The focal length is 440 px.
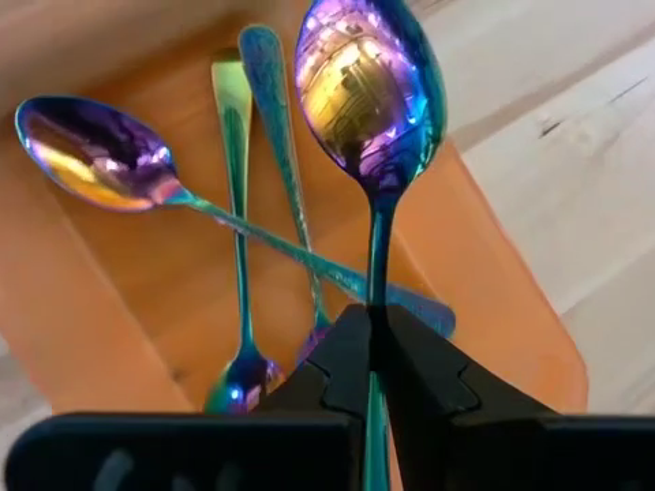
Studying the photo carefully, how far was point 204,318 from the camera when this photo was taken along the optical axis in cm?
18.1

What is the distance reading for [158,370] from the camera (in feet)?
0.583

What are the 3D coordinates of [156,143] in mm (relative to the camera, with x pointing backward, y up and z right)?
(-164, 37, -63)

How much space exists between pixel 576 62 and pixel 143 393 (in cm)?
24.8

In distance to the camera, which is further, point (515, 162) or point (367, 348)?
point (515, 162)

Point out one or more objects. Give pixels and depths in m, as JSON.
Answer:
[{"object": "orange tray", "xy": [49, 314], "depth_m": 0.173}, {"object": "iridescent spoon", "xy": [369, 94], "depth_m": 0.093}]

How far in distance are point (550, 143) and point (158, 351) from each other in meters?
0.199

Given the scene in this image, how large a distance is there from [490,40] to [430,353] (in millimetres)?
184

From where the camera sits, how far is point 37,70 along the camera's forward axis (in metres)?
0.175

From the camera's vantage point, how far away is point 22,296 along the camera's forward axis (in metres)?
0.172

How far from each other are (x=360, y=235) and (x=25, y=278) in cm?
13.4

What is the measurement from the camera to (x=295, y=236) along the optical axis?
188mm

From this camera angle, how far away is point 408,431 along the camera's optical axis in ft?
0.250

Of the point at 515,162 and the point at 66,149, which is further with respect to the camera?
the point at 515,162

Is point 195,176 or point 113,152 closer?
point 113,152

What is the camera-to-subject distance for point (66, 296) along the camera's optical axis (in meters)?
0.174

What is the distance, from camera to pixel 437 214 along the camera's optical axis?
0.197 meters

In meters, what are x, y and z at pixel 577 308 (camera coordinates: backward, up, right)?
(-0.205, -0.030, 0.119)
